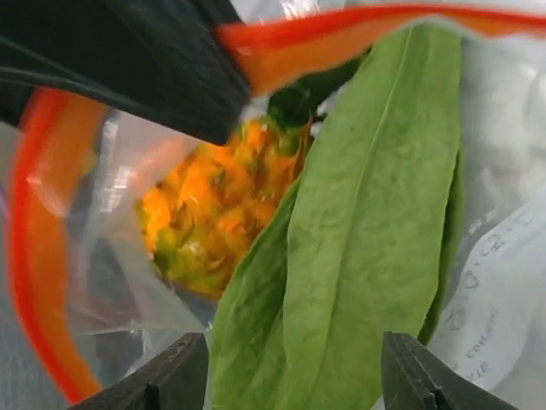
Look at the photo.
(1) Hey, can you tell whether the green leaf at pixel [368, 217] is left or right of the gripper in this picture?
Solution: Right
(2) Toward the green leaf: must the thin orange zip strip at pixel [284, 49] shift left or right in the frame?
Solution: Right
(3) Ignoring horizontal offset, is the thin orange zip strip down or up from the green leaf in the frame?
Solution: Up
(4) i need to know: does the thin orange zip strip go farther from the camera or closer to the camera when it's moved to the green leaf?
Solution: Farther
